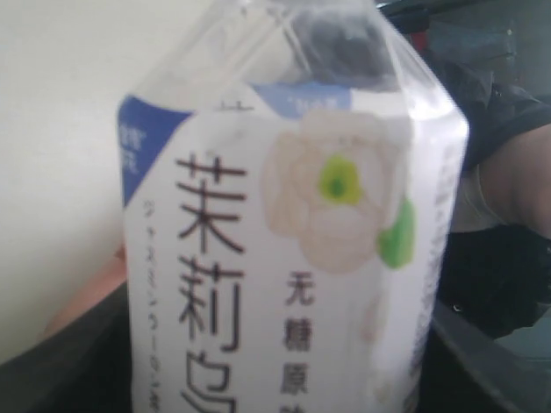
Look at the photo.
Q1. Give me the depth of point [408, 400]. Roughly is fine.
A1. approx. 0.07m

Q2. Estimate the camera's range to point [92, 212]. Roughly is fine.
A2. approx. 0.24m

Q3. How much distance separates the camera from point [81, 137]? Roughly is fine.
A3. approx. 0.24m

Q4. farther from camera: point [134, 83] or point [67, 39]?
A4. point [134, 83]

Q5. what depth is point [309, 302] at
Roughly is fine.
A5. approx. 0.06m

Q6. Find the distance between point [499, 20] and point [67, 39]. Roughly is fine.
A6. approx. 2.28m

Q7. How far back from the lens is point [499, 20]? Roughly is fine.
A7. approx. 2.03m

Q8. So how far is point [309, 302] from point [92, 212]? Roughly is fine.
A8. approx. 0.21m

